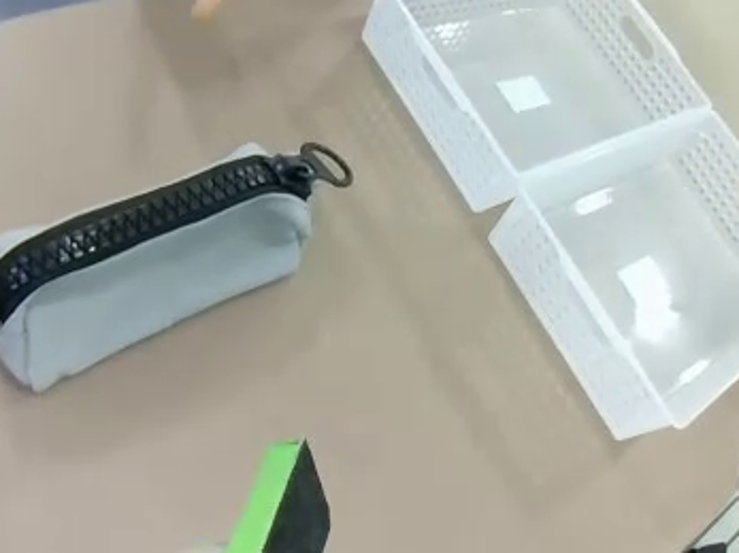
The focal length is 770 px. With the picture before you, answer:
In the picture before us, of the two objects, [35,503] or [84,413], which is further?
[84,413]

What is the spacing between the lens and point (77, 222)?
39.0 cm

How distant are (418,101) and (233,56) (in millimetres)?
155

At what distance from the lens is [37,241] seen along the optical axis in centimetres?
38.0

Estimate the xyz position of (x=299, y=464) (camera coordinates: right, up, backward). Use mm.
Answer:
(-13, -34, -136)

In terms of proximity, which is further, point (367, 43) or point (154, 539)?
point (367, 43)

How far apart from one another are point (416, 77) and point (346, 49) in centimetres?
7.8

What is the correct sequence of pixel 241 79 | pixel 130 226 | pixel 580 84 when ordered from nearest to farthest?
pixel 130 226
pixel 241 79
pixel 580 84

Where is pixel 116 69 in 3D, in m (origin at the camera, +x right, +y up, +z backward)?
(-0.194, 0.153, -0.550)

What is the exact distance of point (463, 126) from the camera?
0.58 meters

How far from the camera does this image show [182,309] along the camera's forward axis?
1.573ft

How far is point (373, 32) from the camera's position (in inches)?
24.93

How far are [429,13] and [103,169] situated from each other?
32.9cm

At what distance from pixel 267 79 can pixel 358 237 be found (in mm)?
150

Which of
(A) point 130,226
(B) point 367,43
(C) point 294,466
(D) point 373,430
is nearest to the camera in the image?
(C) point 294,466

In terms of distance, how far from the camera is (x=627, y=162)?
654mm

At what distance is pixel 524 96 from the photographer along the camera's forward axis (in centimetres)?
69.4

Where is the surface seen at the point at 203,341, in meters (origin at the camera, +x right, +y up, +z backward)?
(-0.107, -0.042, -0.489)

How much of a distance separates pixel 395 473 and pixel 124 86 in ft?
1.11

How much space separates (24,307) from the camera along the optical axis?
38.7 centimetres

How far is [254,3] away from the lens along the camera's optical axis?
0.63m

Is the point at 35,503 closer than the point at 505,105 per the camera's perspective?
Yes
